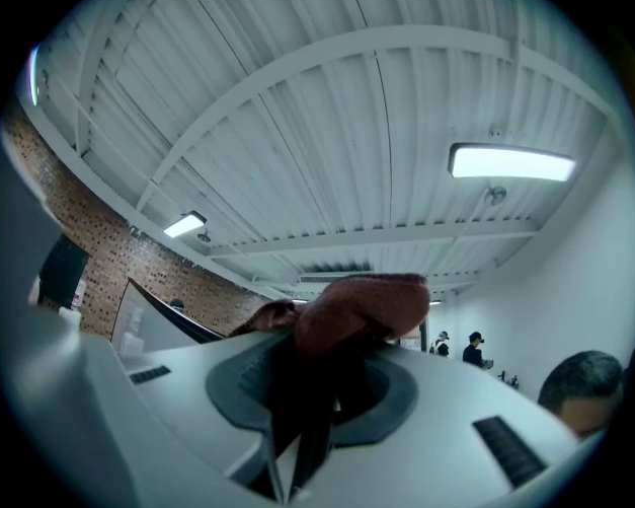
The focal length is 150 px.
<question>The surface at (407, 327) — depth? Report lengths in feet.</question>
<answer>about 0.3 ft</answer>
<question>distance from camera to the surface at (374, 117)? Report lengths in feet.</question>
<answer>about 2.6 ft</answer>
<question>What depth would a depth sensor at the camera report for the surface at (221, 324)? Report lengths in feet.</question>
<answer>about 10.3 ft</answer>
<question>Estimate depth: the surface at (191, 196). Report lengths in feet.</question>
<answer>about 5.3 ft</answer>
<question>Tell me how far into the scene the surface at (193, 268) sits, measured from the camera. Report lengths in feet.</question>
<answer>about 8.8 ft</answer>
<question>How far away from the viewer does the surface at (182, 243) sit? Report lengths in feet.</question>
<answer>about 8.1 ft</answer>
